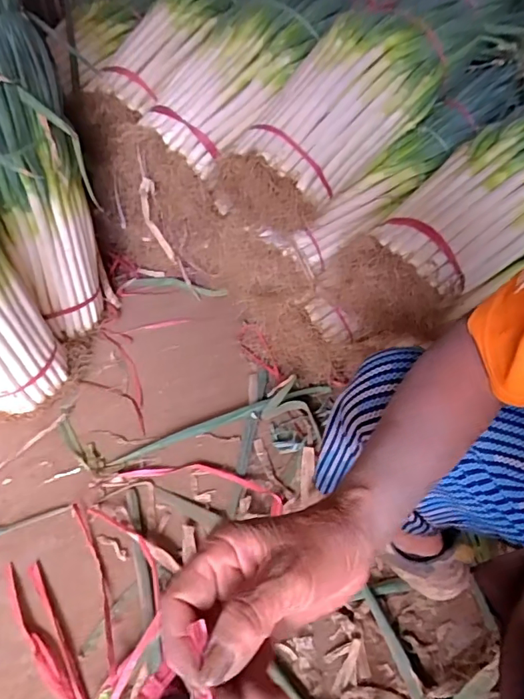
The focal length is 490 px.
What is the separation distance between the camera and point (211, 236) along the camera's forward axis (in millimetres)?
1173

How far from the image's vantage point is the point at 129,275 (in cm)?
135.0

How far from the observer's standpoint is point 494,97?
1150 millimetres

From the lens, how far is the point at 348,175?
971 millimetres

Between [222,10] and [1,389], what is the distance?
1.038m

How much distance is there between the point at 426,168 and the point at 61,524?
1.000m

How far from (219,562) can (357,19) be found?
108.9cm

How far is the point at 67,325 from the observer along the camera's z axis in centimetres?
116.0

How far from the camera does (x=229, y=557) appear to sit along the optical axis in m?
0.266

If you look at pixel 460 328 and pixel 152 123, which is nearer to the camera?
pixel 460 328

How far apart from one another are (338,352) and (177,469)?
38.0 centimetres

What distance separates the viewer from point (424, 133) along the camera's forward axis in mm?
1080

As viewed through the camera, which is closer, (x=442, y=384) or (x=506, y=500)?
(x=442, y=384)

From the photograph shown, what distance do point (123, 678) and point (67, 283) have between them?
78.8 cm

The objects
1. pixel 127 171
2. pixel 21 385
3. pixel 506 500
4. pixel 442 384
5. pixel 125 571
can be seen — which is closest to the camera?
pixel 442 384

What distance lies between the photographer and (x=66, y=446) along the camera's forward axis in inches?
38.34

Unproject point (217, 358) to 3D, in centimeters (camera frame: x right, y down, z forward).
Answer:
(-10.2, 2.0, 112.2)

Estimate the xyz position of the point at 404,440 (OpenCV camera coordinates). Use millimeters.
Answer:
(95, 60, 330)

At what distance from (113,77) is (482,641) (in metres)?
1.294

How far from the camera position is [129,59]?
1171 millimetres

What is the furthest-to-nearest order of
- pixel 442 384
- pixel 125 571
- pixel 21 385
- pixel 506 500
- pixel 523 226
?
pixel 21 385
pixel 523 226
pixel 125 571
pixel 506 500
pixel 442 384

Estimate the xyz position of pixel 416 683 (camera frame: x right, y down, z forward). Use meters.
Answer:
(0.196, 0.422, 0.633)

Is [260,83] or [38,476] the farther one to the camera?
[260,83]
